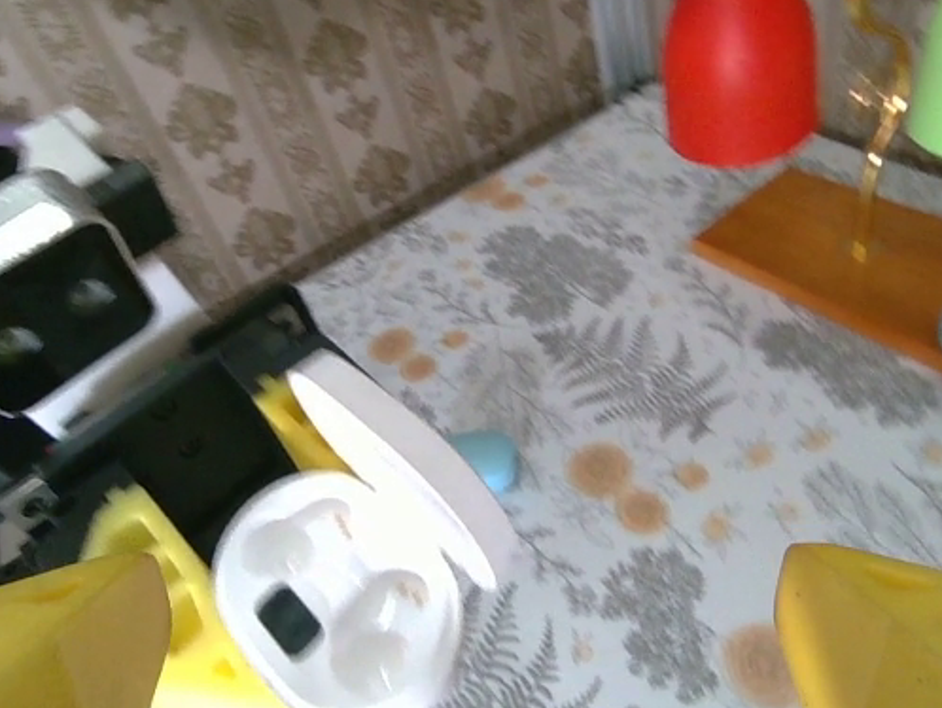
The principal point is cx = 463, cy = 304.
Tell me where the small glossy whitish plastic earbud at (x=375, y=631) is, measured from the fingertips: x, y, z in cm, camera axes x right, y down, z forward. [-1.8, 2.7, 4.7]
